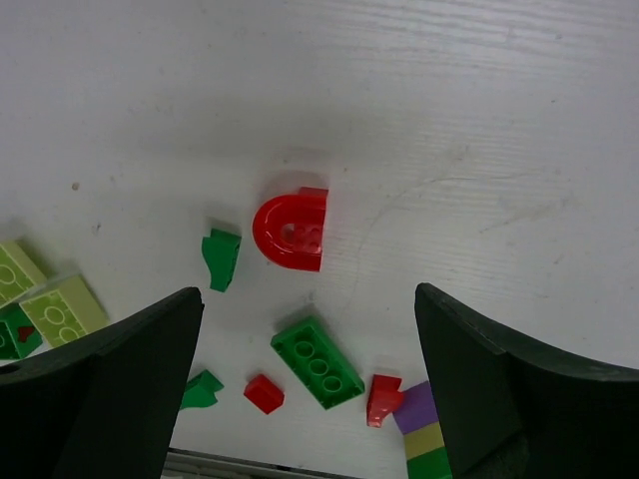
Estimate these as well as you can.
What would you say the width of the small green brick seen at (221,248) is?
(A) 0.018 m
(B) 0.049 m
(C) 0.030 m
(A)
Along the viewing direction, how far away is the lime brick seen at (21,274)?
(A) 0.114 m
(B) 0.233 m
(B)
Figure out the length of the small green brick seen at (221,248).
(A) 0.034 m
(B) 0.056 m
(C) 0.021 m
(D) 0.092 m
(A)
